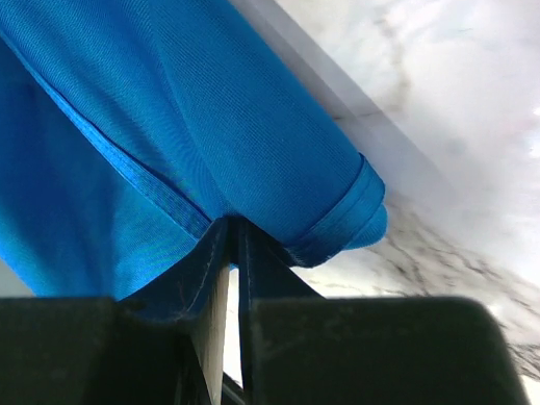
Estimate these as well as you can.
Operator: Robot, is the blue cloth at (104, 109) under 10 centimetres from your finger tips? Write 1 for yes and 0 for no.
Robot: 1
